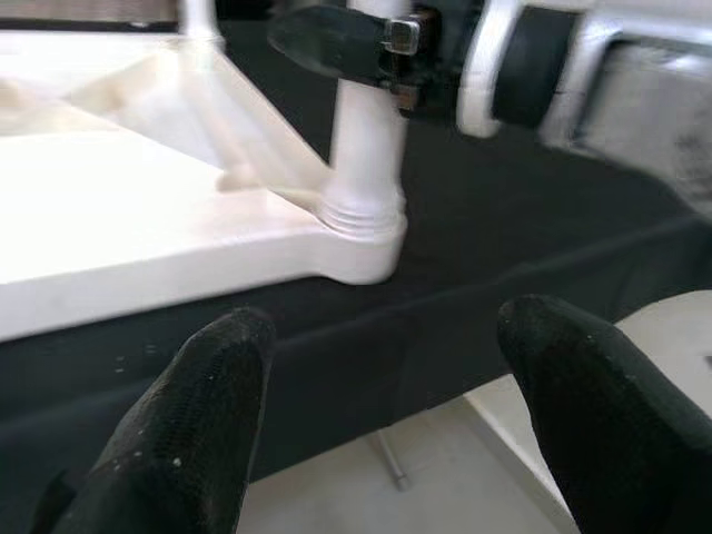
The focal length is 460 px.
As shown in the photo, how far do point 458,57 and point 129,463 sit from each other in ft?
0.542

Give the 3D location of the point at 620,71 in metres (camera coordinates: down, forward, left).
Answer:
(-0.065, 0.152, -0.087)

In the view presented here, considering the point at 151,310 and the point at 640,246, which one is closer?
the point at 151,310

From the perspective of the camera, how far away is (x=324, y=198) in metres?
0.243

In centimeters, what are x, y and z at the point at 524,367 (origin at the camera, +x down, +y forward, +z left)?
(2.0, 8.9, -3.2)

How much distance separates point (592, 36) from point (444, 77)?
0.051 meters

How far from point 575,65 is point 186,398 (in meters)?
0.161

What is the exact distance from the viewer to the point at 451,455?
897 mm

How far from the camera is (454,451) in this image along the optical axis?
0.903 metres

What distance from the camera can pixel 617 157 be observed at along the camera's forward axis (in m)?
0.164

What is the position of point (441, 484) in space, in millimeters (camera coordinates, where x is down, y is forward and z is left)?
(414, 860, -151)

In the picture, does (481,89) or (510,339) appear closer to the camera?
(510,339)

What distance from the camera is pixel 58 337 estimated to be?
20.1 centimetres

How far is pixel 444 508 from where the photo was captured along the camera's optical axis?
2.741ft

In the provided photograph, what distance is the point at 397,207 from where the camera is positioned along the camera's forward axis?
244 mm

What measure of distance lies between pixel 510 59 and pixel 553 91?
19 millimetres

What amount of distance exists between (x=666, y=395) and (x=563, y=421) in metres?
0.018

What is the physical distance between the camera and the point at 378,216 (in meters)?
0.233

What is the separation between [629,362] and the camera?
68 mm

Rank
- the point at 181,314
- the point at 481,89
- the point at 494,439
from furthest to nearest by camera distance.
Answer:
the point at 494,439 > the point at 181,314 > the point at 481,89

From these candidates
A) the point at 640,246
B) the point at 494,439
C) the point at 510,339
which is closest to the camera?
the point at 510,339

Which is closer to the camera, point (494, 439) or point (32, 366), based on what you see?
point (32, 366)
